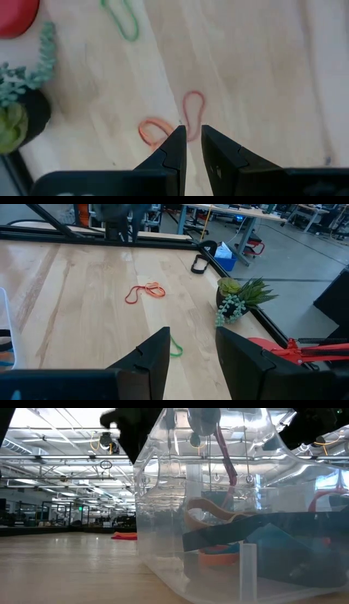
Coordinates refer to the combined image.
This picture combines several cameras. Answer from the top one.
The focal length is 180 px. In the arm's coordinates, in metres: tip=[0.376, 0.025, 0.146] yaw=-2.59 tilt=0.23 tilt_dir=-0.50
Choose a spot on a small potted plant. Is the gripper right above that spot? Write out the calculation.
Small potted plant: pixel (19, 111)
Where the gripper would land: (194, 96)
Error right in the picture ≈ -0.225 m
Error up in the picture ≈ -0.013 m
Picture right, in the arm's axes = (cos(yaw), sin(yaw)) = (cos(-2.59), sin(-2.59)) = (-0.852, -0.524)
Picture up, in the arm's axes = (-sin(yaw), cos(yaw)) = (0.524, -0.852)
Move = error right × picture right + error up × picture up = -0.225 × (-0.852, -0.524) + (-0.013) × (0.524, -0.852) = (0.185, 0.129) m
Goal = tip + move = (0.376, 0.025) + (0.185, 0.129) = (0.561, 0.154) m
Length of the move = √(0.185² + 0.129²) = 0.226 m
Lined up (within 0.02 m)? 0.226 ≥ 0.02, so no
